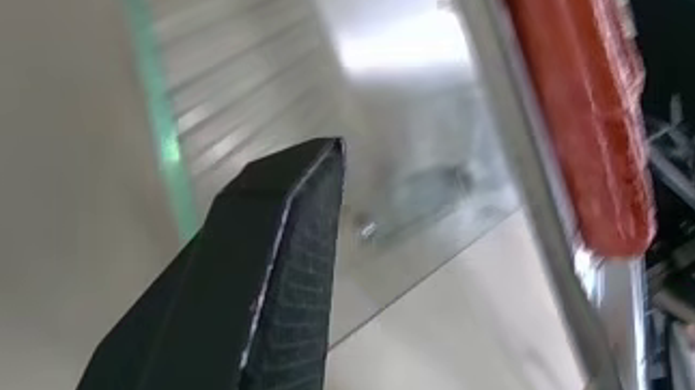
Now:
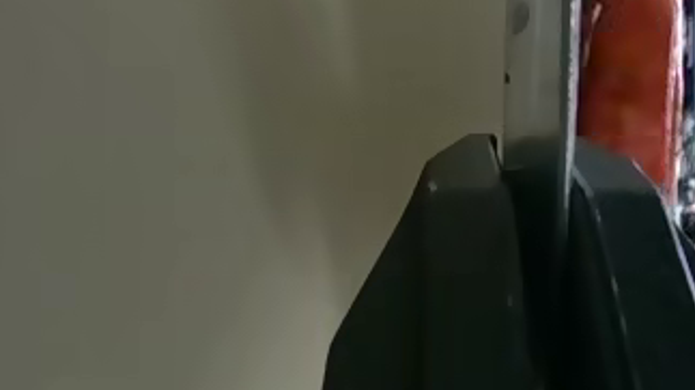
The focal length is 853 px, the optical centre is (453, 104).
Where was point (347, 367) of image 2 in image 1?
on the gripper
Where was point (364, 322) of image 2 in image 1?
on the gripper
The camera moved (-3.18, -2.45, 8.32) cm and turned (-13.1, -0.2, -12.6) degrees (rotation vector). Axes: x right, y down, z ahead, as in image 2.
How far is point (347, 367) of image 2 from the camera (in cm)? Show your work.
Match in image 1: it moves with the camera, so can't triangulate
Depth by eye ~ 6.5 cm
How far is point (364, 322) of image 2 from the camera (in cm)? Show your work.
Match in image 1: it moves with the camera, so can't triangulate
Depth by eye ~ 6.7 cm
